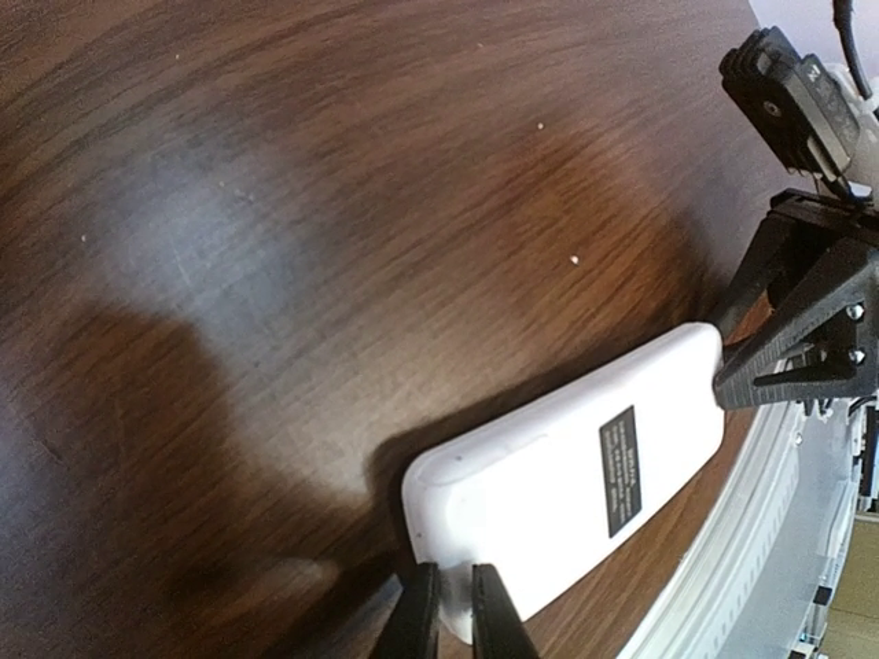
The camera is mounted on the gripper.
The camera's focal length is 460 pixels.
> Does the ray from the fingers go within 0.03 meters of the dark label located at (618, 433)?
no
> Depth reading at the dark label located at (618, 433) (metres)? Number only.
0.118
